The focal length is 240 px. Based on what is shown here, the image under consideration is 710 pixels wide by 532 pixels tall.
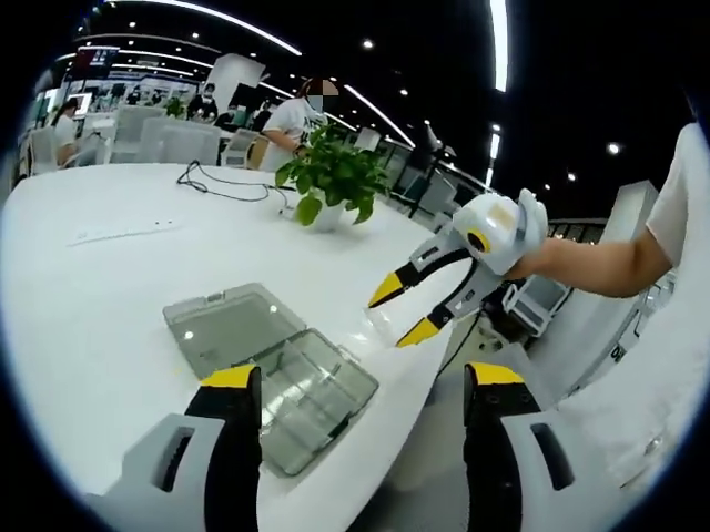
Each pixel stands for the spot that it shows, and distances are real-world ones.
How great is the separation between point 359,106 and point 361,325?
19.124ft

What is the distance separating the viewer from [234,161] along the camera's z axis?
237.2 cm

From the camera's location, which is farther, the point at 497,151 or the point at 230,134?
the point at 497,151

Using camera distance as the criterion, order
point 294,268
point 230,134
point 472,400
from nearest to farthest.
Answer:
1. point 472,400
2. point 294,268
3. point 230,134

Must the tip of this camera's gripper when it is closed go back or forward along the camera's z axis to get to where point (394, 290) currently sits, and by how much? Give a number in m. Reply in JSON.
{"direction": "forward", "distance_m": 0.136}

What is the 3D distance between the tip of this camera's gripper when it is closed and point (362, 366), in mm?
236

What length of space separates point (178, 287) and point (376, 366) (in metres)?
0.334

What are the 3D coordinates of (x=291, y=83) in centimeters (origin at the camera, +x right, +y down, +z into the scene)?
(-162.5, -426.7, 412.0)

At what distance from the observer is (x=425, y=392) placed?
32.7cm

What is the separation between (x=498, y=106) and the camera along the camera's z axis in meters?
2.618

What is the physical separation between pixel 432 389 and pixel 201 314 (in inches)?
14.70

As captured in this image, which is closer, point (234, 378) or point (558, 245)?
point (234, 378)

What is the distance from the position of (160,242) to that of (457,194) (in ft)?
18.663

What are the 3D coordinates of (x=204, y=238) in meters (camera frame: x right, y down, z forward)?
(-0.326, -0.053, 0.410)

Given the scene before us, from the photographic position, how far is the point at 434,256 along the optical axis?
245mm

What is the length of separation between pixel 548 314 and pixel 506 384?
2.463m

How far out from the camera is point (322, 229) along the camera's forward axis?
0.727 m

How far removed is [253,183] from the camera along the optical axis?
34.96 inches

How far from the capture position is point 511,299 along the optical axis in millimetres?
1973

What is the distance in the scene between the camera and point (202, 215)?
48.0 centimetres

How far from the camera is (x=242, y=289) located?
30.9cm

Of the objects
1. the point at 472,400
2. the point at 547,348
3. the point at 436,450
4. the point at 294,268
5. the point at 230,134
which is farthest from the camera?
the point at 230,134

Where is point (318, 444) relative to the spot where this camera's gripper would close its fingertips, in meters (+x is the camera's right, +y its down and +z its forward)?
(-0.041, 0.108, 0.050)

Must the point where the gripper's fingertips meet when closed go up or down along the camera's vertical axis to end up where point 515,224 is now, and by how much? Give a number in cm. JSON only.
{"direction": "up", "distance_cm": 9.2}

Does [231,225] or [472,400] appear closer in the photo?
[472,400]

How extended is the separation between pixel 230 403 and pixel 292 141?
1.522 metres

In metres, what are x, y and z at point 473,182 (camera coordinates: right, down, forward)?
(2.755, -2.001, 4.981)
